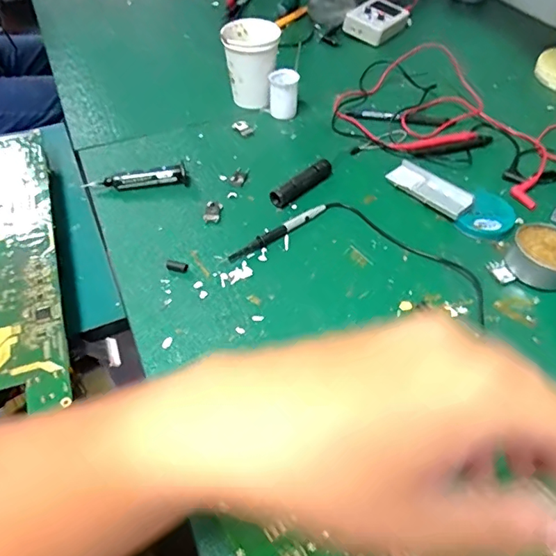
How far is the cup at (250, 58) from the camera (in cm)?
65.9
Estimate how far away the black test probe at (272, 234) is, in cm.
50.8
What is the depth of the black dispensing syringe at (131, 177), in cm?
55.4
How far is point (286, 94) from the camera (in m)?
0.624
